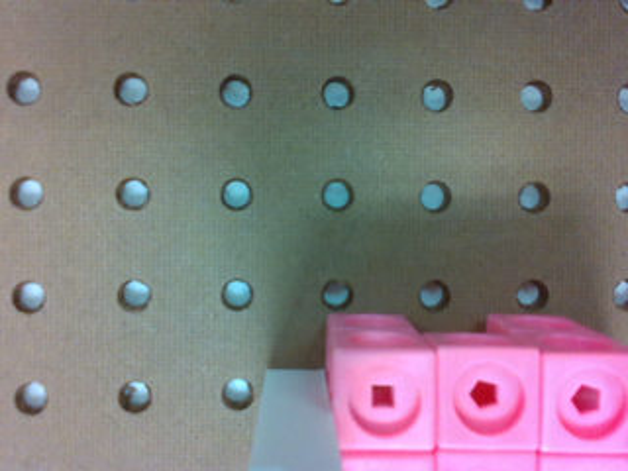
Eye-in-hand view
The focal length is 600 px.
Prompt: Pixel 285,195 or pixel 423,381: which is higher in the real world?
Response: pixel 423,381

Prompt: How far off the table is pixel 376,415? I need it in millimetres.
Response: 45

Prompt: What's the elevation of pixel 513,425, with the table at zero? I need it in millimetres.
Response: 46

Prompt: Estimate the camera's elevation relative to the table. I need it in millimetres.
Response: 152

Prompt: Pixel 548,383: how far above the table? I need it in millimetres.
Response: 46

